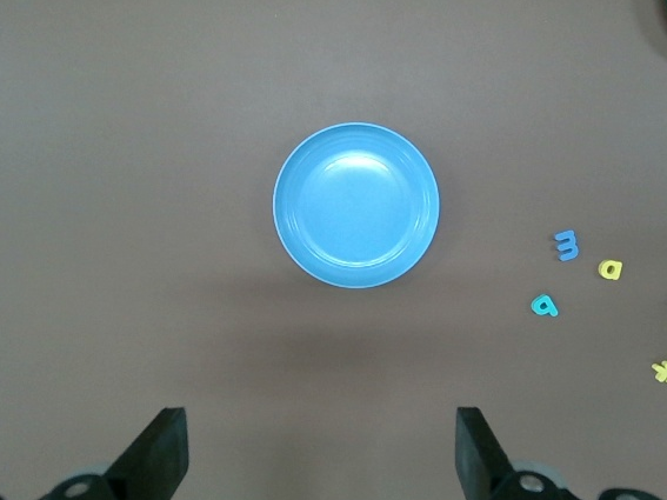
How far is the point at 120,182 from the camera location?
572 millimetres

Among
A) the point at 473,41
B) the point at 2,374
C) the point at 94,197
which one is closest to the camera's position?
the point at 473,41

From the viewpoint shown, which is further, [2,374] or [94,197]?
[2,374]

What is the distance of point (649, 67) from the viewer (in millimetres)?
527

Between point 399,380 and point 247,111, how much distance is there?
0.394 metres

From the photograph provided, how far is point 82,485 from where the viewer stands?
0.107 metres

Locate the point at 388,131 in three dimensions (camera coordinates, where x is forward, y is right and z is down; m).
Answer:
(0.522, 0.064, -0.137)

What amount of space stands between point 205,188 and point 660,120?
22.28 inches

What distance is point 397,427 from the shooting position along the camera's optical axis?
0.614 m

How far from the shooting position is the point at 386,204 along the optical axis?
0.559m

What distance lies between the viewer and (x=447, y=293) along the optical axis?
0.581 metres

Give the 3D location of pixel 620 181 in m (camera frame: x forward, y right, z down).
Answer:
(0.550, 0.359, -0.085)

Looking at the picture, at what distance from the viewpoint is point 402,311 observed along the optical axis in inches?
23.11

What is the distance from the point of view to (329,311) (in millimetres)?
590

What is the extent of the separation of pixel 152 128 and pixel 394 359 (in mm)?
420

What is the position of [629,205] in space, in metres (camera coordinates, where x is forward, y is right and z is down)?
(0.555, 0.374, -0.056)

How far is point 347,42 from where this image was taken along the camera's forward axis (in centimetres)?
53.5

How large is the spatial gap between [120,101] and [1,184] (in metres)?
0.184

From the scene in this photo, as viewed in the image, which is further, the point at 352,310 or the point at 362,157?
the point at 352,310

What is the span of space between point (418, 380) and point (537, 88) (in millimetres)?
397

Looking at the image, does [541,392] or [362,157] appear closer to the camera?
[362,157]

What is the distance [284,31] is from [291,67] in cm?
4.2

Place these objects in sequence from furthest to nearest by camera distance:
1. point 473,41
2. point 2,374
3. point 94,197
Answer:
point 2,374
point 94,197
point 473,41
